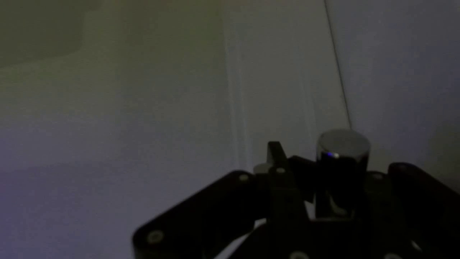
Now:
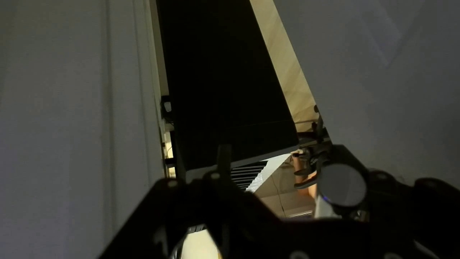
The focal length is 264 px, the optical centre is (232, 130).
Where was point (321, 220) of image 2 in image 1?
on the gripper
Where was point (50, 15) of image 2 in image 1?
out of view
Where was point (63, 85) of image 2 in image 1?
[290, 38]
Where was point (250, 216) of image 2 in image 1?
on the gripper
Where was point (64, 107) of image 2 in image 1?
[296, 62]
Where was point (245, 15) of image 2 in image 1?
out of view
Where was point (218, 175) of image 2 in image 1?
on the gripper
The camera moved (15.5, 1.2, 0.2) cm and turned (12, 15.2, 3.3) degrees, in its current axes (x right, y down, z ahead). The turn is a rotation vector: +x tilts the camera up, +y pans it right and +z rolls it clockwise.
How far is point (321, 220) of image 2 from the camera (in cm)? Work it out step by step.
In image 1: it moves with the camera, so can't triangulate
Depth by eye ≈ 9.7 cm
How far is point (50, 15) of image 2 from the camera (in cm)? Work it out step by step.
In image 1: out of view, so can't triangulate
Depth by eye ≈ 30.7 cm
